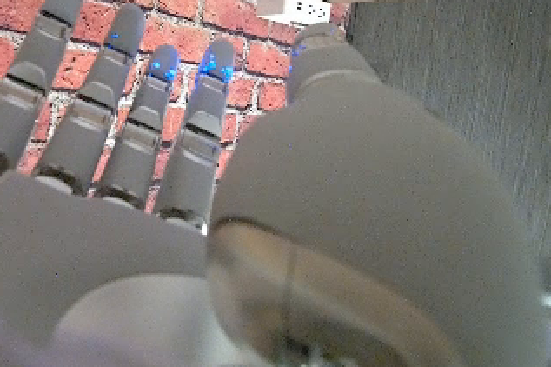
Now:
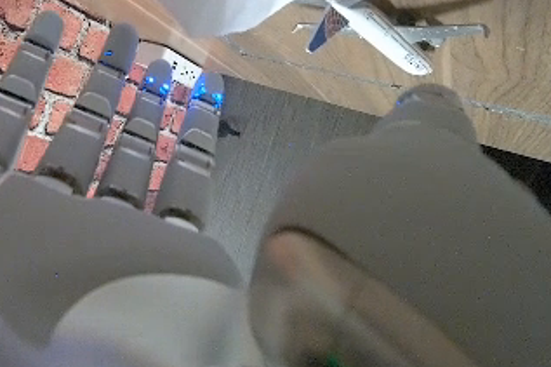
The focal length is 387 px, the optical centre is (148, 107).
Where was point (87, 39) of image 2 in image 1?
[207, 4]
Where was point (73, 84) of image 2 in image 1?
[202, 51]
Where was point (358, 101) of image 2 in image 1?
out of view
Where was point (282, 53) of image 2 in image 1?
out of view
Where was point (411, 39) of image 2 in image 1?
out of view
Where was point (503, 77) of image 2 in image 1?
out of view
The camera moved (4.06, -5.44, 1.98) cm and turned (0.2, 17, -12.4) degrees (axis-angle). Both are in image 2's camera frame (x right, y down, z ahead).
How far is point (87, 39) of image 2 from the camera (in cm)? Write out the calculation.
Same point in image 1: (207, 4)
Lens distortion: small, but non-square pixels can throw off triangulation
Depth by eye ≈ 68.7 cm
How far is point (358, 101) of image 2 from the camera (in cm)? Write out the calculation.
Same point in image 1: out of view, so can't triangulate
Depth by eye ≈ 56.1 cm
